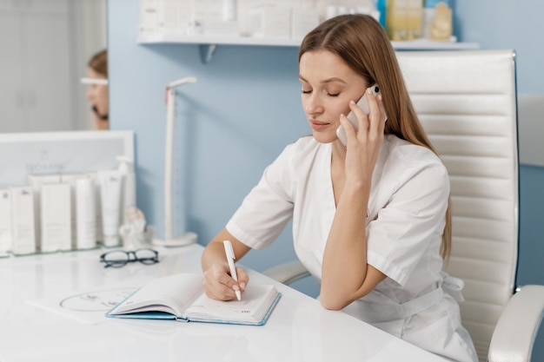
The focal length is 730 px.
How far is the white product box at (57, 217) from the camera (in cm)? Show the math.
Opposite edges: (56, 183), (55, 251)
Actual size ≈ 18.8 cm
Size in pixels = √((56 - 55)² + (251 - 183)²) = 68 px
Depth = focal length × actual size / size in pixels = 730 × 18.8 / 68 = 201.8 cm
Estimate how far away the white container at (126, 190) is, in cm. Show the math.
Opposite edges: (118, 156), (124, 223)
Actual size ≈ 19.5 cm
Size in pixels = √((124 - 118)² + (223 - 156)²) = 67 px
Depth = focal length × actual size / size in pixels = 730 × 19.5 / 67 = 212.5 cm
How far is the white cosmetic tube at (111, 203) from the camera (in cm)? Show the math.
Opposite edges: (110, 170), (110, 246)
Actual size ≈ 21.7 cm
Size in pixels = 246 - 170 = 76 px
Depth = focal length × actual size / size in pixels = 730 × 21.7 / 76 = 208.4 cm
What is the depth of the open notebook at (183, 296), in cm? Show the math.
Opposite edges: (107, 315), (280, 295)
Actual size ≈ 33.6 cm
Size in pixels = √((280 - 107)² + (315 - 295)²) = 174 px
Depth = focal length × actual size / size in pixels = 730 × 33.6 / 174 = 141.0 cm
